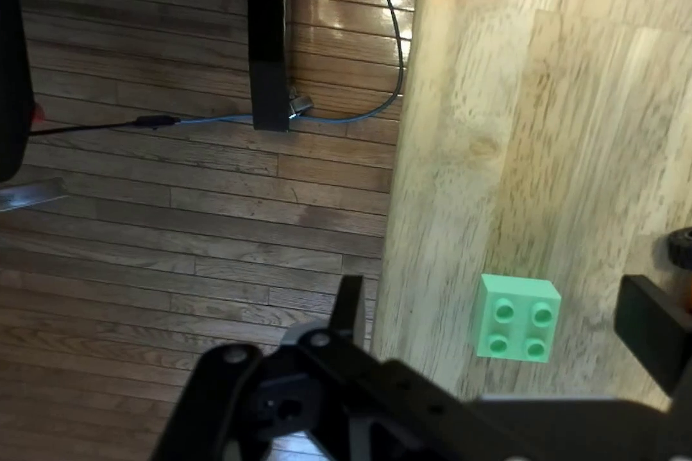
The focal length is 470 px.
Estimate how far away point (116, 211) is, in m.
1.21
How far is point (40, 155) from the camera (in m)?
1.17
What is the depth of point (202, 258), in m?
1.24
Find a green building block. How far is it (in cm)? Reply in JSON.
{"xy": [517, 300], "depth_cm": 19.8}
